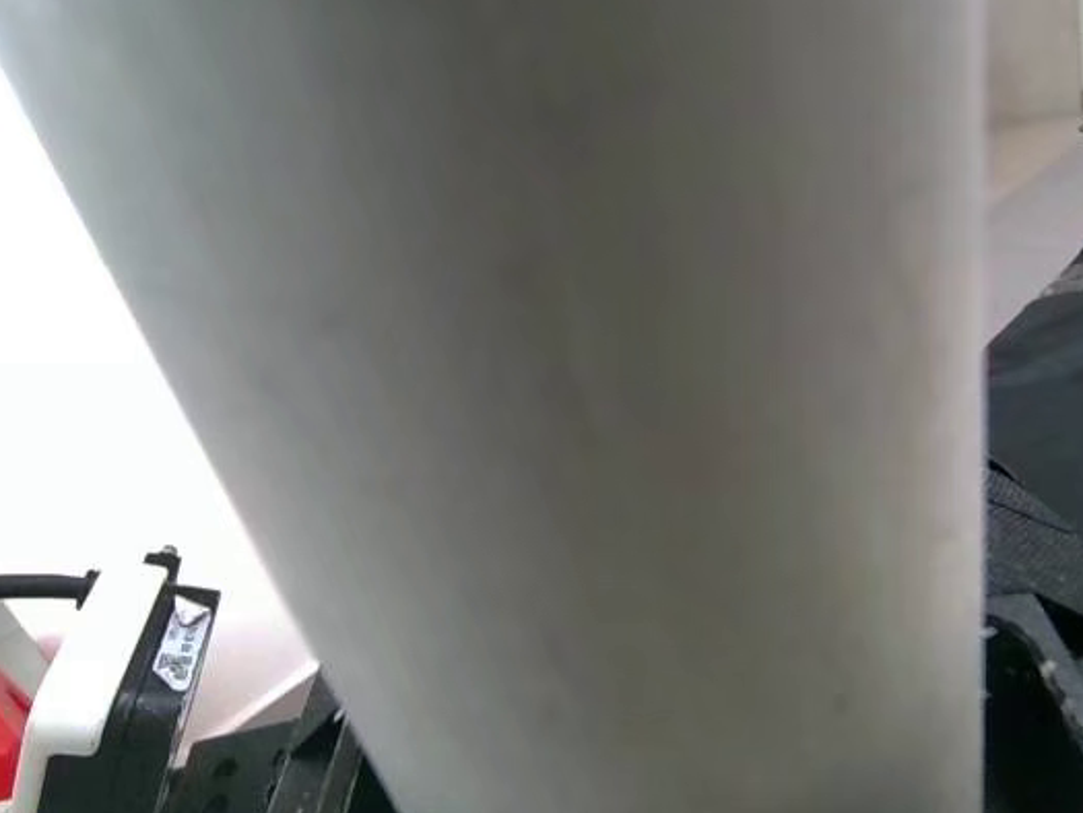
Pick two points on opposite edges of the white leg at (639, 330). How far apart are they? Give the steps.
Physical span ≈ 5.4 cm
Edge pixels: (143, 330), (980, 330)
Span in pixels = 980 − 143 = 837 px
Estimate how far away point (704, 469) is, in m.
0.049
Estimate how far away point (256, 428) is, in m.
0.053
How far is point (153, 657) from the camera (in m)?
0.159
